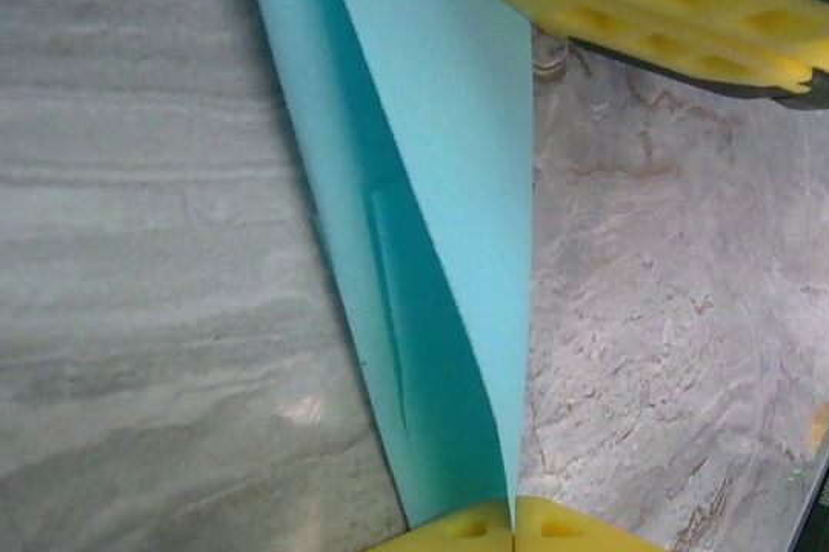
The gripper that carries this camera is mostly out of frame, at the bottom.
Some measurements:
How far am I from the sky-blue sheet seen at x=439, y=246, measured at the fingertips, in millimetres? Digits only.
46
